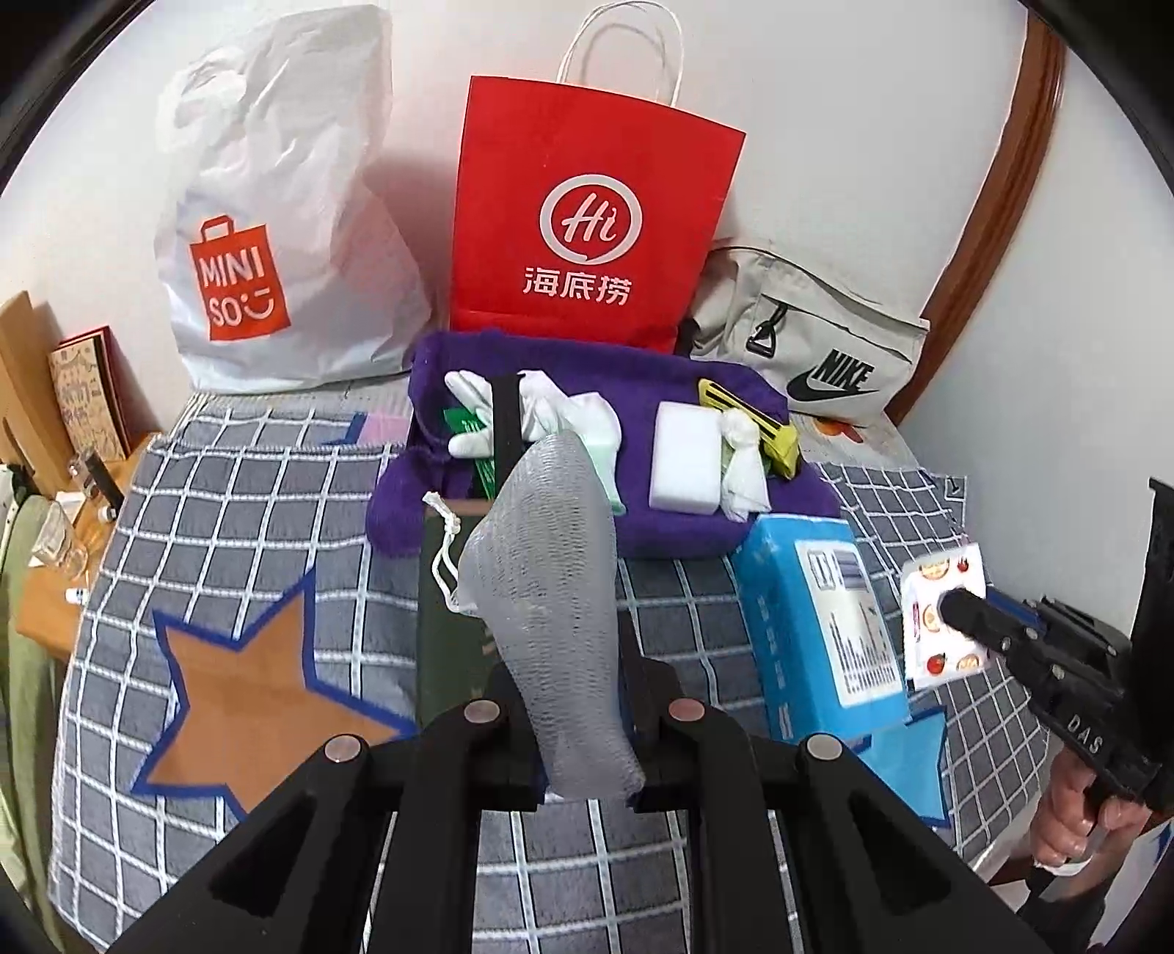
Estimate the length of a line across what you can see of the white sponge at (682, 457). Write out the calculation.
Actual size ~ 5.2 cm
Edge pixels: (652, 455), (720, 461)
Apparent size = sqrt((720 - 652)**2 + (461 - 455)**2) = 68 px
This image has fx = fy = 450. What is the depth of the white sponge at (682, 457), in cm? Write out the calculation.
Distance from the camera = focal length * actual size / apparent size = 450 * 5.2 / 68 = 34.4 cm
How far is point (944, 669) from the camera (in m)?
0.148
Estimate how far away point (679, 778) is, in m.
0.065
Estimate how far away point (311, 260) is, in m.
0.232
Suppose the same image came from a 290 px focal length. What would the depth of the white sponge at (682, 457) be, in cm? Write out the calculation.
Distance from the camera = focal length * actual size / apparent size = 290 * 5.2 / 68 = 22.2 cm
